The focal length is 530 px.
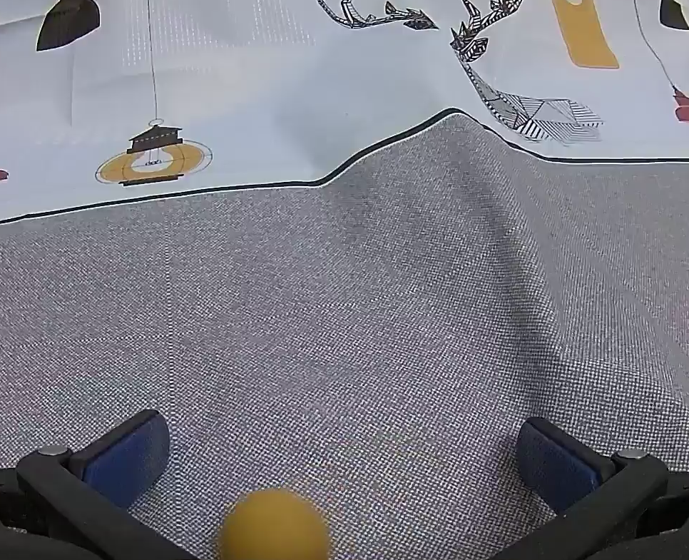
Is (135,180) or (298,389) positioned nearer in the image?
(298,389)

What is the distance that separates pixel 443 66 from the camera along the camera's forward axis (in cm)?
30.6

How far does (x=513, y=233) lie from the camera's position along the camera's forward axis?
190mm

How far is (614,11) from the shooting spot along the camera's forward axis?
42.8 cm

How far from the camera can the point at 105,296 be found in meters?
0.181

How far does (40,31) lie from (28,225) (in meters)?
0.218

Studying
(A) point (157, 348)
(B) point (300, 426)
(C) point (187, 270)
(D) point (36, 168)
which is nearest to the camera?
(B) point (300, 426)

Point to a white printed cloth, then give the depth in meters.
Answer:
(279,82), 0.342 meters

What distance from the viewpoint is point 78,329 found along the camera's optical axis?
16.7 cm

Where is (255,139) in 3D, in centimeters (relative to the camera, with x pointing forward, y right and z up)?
(29.1, -5.0, 7.9)

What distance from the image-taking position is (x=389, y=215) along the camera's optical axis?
217mm

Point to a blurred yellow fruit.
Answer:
[273, 531]

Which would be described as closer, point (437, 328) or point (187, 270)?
point (437, 328)

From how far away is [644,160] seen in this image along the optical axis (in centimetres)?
30.5

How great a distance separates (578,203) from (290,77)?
8.40 inches

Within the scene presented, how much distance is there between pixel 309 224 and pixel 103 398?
110 mm

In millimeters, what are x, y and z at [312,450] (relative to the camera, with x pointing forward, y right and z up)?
(131, -8, -43)

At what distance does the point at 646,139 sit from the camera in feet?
1.114

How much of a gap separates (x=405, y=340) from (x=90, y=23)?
0.347m
